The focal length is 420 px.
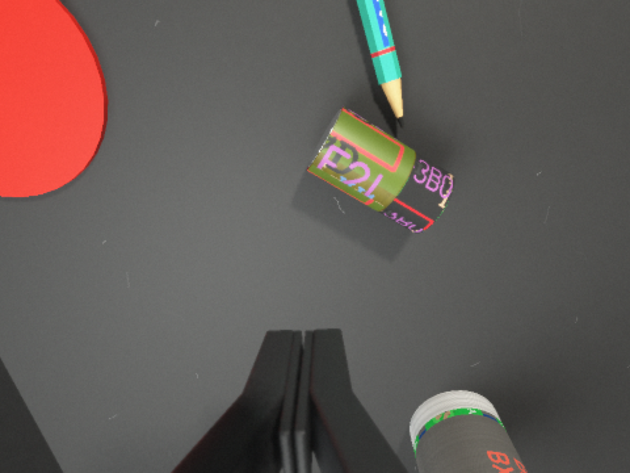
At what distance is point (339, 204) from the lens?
0.720ft

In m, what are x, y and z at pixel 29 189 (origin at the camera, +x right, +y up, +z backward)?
(-0.141, 0.023, -0.215)

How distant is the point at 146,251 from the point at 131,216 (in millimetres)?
21

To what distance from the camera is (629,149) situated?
20.6cm

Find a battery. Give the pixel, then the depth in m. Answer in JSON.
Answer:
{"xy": [381, 172], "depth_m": 0.180}

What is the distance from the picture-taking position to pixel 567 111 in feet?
0.656

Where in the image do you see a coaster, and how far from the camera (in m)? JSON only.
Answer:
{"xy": [5, 95], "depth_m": 0.199}

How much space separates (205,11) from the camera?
18.8 cm

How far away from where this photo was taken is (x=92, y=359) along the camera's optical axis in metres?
0.258

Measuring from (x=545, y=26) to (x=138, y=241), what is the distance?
0.225 m

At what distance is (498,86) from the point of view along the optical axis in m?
0.196

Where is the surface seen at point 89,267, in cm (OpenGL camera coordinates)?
(-12.2, -1.7, -23.5)

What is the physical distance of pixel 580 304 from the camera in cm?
23.9

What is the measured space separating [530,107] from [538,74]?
0.049ft

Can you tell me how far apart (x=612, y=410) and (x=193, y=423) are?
0.274 m

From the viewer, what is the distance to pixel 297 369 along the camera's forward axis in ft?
0.315
